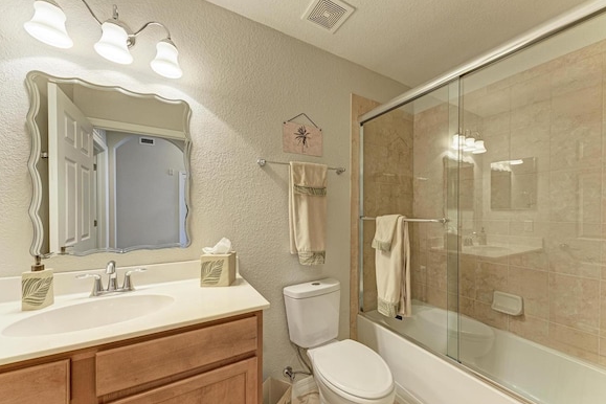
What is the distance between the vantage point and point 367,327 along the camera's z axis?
1784 millimetres

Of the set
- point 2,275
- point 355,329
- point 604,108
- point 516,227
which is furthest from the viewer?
point 355,329

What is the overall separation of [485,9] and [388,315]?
6.30 feet

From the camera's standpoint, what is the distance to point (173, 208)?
1.32m

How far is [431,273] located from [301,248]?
1121 mm

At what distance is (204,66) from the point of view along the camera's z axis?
1.41m

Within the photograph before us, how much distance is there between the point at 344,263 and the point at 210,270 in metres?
1.01

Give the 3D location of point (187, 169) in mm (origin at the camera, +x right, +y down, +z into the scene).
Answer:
(-602, -169, 1343)

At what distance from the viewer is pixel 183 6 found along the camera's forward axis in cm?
137

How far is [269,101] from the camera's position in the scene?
5.19 ft

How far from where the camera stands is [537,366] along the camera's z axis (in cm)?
134

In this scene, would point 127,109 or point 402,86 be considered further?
point 402,86

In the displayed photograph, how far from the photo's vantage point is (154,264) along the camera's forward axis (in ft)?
4.13

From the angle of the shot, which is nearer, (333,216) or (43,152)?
(43,152)

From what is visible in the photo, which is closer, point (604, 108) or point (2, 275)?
point (2, 275)

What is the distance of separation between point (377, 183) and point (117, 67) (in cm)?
172

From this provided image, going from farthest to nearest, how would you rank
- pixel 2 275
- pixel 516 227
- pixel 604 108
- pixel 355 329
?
pixel 355 329 → pixel 516 227 → pixel 604 108 → pixel 2 275

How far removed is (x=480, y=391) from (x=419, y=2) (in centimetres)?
202

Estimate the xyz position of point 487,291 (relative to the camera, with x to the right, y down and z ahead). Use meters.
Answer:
(1.30, 0.63, 1.65)

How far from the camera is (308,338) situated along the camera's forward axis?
4.90ft

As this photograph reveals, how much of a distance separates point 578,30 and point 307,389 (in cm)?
241

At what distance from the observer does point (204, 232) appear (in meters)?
1.38

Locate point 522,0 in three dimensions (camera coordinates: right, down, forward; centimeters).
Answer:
(119, -108, 131)
